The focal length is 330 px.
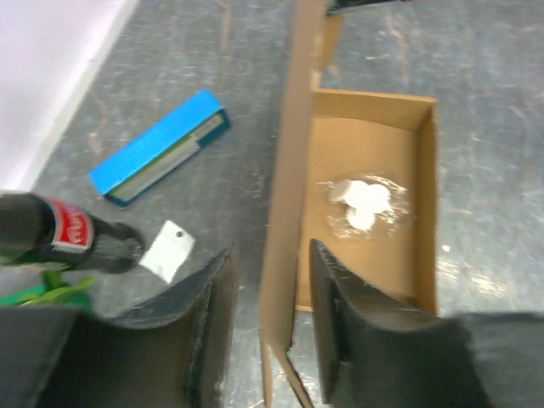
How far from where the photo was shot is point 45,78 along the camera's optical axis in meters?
0.465

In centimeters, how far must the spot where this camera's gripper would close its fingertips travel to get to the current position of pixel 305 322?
28.6

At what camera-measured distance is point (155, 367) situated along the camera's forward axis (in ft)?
0.181

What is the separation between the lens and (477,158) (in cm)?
44.3

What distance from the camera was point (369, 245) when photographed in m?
0.423

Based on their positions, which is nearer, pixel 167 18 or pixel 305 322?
pixel 305 322

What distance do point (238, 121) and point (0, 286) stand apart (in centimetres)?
38.3

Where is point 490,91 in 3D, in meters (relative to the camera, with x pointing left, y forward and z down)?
(-0.300, 0.465, -0.160)

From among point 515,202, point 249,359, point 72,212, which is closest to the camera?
point 72,212

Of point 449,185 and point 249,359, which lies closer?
point 249,359

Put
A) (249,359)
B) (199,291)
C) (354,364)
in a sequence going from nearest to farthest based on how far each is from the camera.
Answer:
1. (354,364)
2. (199,291)
3. (249,359)

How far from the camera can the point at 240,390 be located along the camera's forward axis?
0.391 metres

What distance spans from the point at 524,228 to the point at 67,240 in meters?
0.512

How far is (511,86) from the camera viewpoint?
18.31 inches

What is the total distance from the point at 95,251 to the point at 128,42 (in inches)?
13.90

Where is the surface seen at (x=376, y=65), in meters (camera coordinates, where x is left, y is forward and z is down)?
(-0.145, 0.482, -0.203)

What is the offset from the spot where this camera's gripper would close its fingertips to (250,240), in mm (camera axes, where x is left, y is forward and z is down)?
(32, 282, 27)

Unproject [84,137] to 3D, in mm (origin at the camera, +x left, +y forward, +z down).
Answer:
(278, 477, -98)

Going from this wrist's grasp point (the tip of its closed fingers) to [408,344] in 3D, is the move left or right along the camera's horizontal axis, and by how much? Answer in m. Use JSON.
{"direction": "right", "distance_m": 0.020}

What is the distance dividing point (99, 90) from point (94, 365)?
0.550 meters

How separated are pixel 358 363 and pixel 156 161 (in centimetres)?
40.2

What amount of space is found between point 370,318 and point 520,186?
0.476 m

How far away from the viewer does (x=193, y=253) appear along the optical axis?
431mm

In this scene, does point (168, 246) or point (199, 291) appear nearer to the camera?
point (199, 291)

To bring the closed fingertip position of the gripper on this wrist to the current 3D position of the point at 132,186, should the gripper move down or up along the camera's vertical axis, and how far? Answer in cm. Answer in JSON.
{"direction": "up", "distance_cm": 4.3}

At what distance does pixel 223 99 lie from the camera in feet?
1.576

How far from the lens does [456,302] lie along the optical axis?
1.319ft
